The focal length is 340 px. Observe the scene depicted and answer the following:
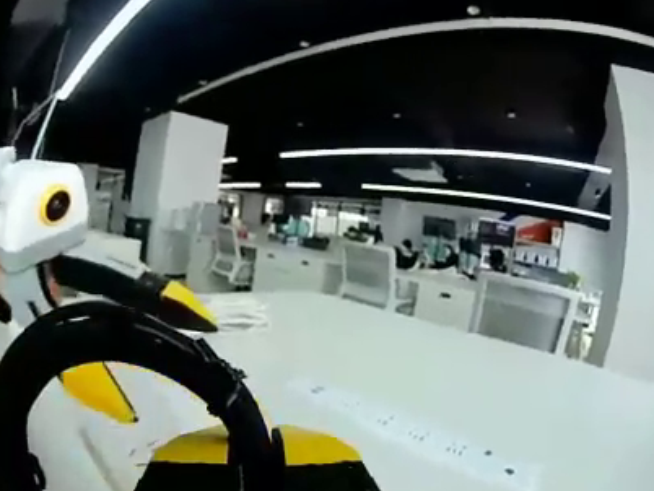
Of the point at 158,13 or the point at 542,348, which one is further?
the point at 158,13

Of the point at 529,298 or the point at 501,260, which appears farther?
the point at 501,260

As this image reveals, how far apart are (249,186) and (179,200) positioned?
55.25 inches

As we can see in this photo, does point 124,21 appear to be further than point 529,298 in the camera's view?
Yes

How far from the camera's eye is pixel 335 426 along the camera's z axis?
0.980ft

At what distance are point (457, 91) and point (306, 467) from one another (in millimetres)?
3804

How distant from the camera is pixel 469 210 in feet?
17.087

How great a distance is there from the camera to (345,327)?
2.252 ft

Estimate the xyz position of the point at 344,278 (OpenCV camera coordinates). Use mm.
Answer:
(126, 240, 2505)

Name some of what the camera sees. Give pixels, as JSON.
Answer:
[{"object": "coiled black cable", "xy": [129, 430]}]

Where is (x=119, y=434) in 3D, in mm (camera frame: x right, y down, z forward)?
(-158, 150, 204)

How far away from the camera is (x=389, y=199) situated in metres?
5.482

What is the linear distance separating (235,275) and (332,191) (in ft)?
8.612

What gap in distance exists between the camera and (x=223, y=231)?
11.376 feet

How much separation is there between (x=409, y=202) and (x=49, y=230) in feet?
18.034

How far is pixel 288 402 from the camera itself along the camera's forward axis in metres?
0.331

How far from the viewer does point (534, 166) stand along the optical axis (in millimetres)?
4284

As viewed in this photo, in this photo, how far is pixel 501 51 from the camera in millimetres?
2281
